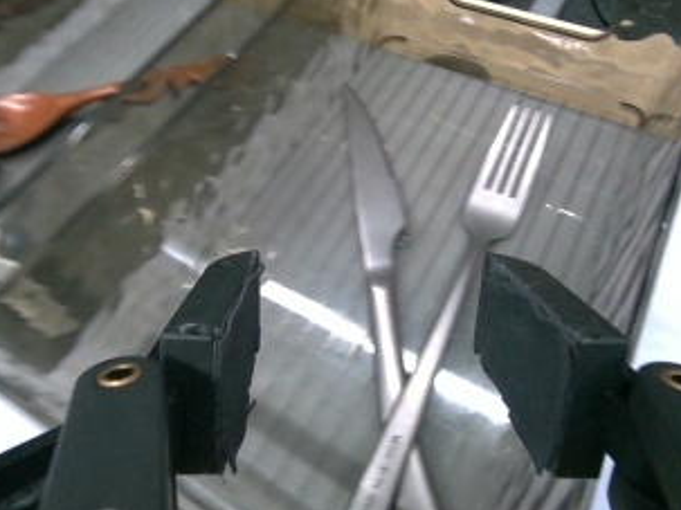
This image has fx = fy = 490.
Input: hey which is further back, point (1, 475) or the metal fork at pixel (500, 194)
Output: the metal fork at pixel (500, 194)
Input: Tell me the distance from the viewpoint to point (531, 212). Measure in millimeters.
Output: ~228 mm
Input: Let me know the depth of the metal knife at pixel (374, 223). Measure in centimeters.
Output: ~22.6 cm
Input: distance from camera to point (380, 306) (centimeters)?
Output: ~20.6 cm
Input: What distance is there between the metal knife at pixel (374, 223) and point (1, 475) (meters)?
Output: ~0.181 m
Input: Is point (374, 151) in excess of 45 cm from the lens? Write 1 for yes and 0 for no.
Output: 0
